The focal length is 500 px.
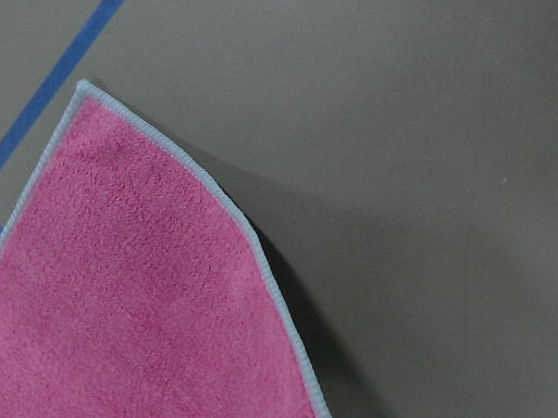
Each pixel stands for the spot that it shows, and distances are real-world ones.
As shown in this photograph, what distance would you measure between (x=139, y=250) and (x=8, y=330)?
0.102m

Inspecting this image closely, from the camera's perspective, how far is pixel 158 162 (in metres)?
0.260

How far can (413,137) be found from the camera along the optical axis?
0.740 ft

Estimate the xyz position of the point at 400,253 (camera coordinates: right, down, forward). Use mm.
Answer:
(57, 20, 232)

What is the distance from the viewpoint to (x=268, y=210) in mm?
248

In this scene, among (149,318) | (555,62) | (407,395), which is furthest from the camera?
(149,318)

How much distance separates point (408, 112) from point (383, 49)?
31 millimetres

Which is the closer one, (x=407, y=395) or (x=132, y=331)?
(x=407, y=395)

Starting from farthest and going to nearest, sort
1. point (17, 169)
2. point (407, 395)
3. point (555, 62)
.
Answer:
point (17, 169), point (407, 395), point (555, 62)

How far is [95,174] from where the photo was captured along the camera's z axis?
10.65 inches

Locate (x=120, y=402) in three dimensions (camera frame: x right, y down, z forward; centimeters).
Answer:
(-8.5, 10.4, 27.4)

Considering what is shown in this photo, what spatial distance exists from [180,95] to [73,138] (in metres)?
0.067

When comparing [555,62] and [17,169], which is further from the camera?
[17,169]

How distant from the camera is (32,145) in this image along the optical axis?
283 mm

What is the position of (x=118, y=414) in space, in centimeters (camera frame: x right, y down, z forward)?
(-8.7, 11.1, 27.6)

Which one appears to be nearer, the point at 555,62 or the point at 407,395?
the point at 555,62

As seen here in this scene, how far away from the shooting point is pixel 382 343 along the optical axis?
239 mm

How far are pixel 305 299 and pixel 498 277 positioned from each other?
0.295ft

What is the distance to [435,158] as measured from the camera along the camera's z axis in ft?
0.734

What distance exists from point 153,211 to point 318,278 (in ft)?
0.300

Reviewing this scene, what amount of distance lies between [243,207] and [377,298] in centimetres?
7.9

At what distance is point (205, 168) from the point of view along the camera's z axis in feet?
0.837

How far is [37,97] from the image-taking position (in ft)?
0.918
